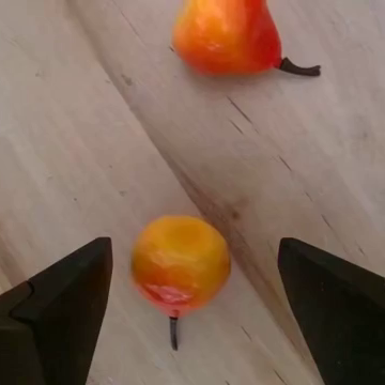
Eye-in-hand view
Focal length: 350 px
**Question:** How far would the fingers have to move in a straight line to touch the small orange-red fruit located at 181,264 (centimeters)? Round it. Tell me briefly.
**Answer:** Around 1 centimetre, I'd say.

